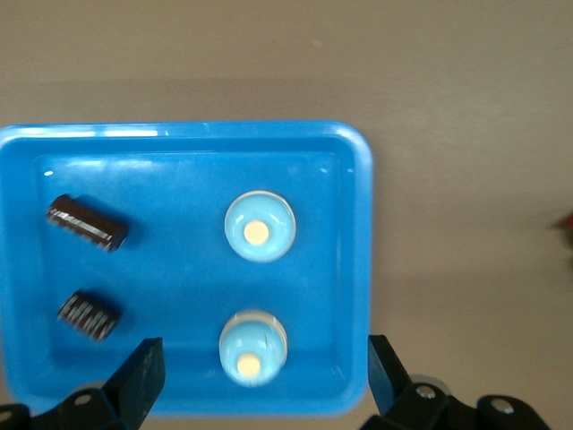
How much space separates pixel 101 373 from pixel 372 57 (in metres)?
0.397

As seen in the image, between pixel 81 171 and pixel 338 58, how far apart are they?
0.257 metres

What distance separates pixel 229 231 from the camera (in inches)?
11.45

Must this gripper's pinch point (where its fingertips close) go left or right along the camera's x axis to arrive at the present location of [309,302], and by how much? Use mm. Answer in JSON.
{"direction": "right", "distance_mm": 31}

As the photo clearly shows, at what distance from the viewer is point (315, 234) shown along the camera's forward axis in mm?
326

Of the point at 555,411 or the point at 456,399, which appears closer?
the point at 456,399

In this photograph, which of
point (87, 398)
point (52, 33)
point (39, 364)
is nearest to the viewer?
point (87, 398)

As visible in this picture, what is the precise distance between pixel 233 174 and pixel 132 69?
130 millimetres

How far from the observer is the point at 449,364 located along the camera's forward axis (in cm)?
34.3

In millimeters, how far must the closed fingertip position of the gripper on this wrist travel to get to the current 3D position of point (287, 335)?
185

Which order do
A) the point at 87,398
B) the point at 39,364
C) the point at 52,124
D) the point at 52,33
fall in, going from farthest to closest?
the point at 39,364, the point at 52,33, the point at 52,124, the point at 87,398

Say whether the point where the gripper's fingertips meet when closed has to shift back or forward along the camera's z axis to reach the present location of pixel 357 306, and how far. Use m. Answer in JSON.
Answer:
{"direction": "forward", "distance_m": 0.140}

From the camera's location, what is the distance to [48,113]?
12.46 inches

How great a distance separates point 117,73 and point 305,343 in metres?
0.308

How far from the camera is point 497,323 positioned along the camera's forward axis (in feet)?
1.106

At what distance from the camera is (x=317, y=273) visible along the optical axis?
1.084 ft

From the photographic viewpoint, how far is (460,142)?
316 millimetres

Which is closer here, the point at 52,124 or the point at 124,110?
the point at 52,124

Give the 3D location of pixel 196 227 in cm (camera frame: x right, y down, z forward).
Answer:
(-8.7, 1.1, 32.7)

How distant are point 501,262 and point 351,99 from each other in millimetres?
211

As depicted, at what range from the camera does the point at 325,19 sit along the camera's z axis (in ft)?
0.999

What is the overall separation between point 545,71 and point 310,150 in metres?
0.223

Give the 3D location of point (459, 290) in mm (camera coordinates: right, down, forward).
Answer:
(166, 72, 333)

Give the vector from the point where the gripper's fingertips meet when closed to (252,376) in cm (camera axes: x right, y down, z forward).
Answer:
(-2.1, 8.0, 13.8)

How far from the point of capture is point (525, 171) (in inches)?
12.54

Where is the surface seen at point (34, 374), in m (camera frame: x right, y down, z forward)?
(-0.241, 0.149, 0.326)
